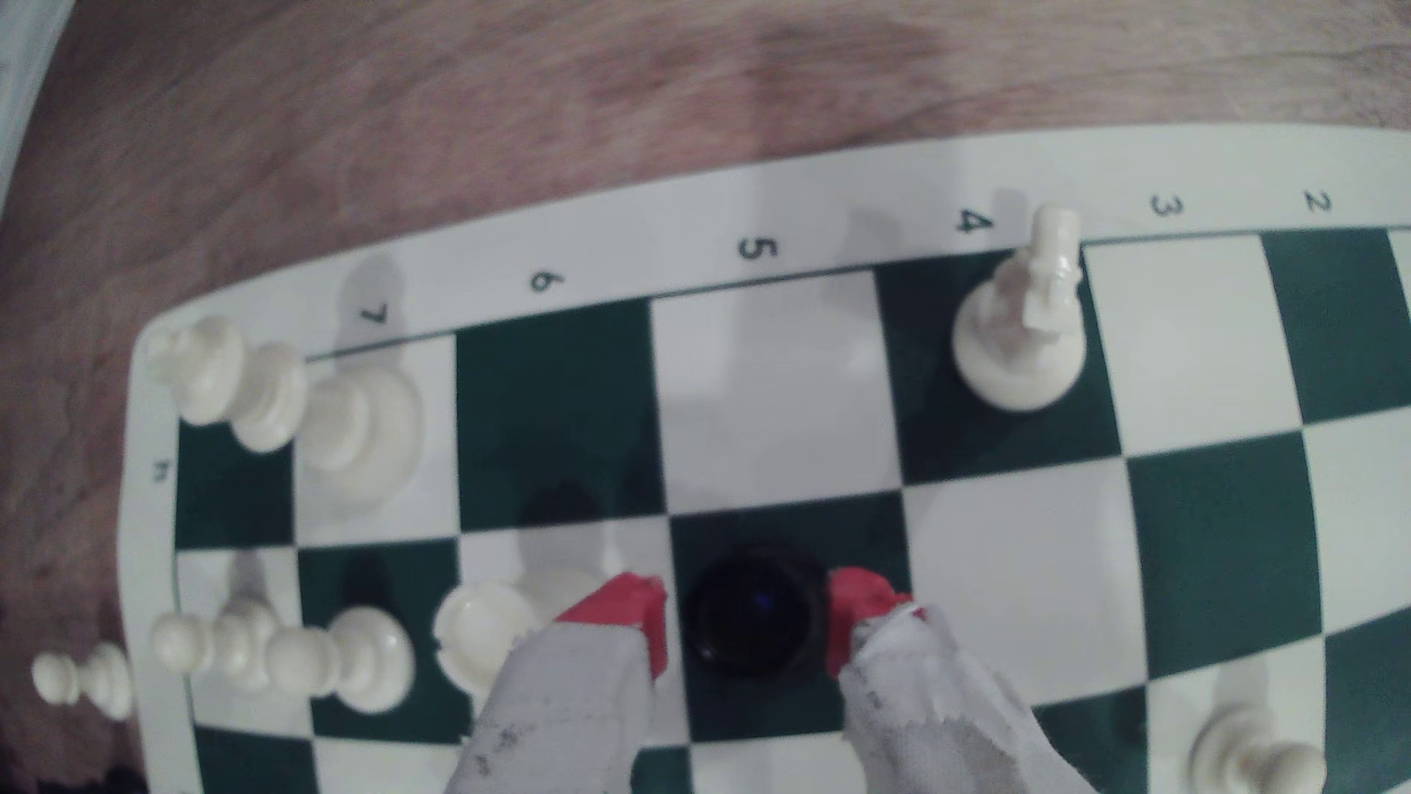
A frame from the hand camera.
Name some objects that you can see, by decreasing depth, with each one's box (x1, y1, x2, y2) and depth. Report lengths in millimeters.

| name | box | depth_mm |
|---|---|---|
| green and white chessboard | [120, 126, 1411, 794] | 152 |
| white chess piece | [32, 643, 134, 721] | 148 |
| white chess piece | [297, 366, 423, 503] | 142 |
| white chess piece | [151, 597, 280, 693] | 141 |
| white chess piece | [266, 607, 414, 714] | 138 |
| white chess piece | [952, 204, 1086, 411] | 124 |
| white chess piece | [228, 343, 309, 452] | 119 |
| white chess piece | [432, 568, 603, 708] | 113 |
| white chess piece | [145, 316, 249, 426] | 103 |

